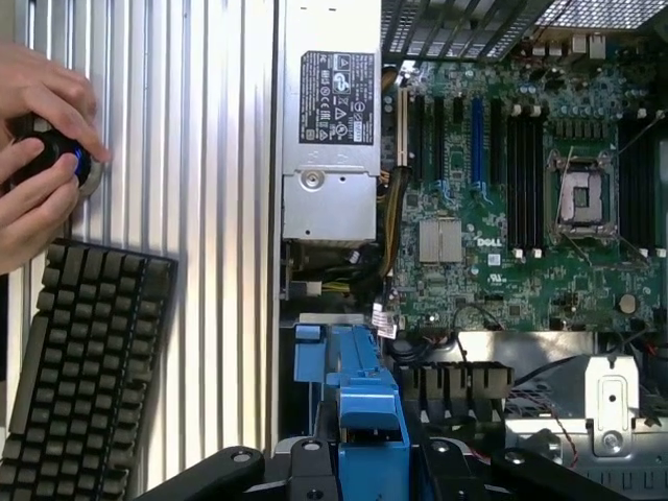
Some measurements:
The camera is 433 millimeters above the tabletop.
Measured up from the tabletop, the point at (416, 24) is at 64 millimeters.
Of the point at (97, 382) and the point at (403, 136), the point at (403, 136) is lower.
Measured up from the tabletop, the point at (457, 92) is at 0 millimeters.
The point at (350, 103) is 157 millimeters above the tabletop.
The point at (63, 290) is 45 millimeters above the tabletop.
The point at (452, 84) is 0 millimeters above the tabletop.
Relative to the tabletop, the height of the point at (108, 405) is 47 millimeters.
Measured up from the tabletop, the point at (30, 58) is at 47 millimeters.
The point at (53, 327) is 44 millimeters above the tabletop.
